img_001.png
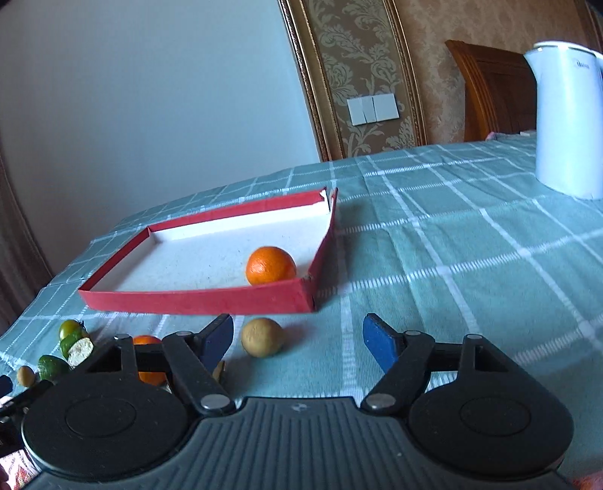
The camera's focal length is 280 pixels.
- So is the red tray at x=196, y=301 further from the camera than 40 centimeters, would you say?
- no
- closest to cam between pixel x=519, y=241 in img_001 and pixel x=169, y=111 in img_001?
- Pixel x=519, y=241 in img_001 is in front.
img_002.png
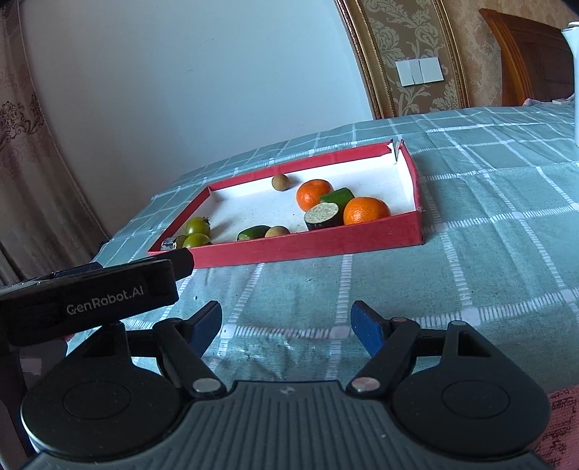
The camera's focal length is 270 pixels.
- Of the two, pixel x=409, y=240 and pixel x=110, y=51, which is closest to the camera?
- pixel x=409, y=240
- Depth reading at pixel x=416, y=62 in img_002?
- 67.2 centimeters, roughly.
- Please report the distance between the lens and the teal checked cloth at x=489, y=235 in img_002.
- About 18.8 centimeters.
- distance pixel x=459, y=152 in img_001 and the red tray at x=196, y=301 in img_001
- It's about 58.4 centimeters.
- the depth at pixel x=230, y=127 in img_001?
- 82.8 centimeters.
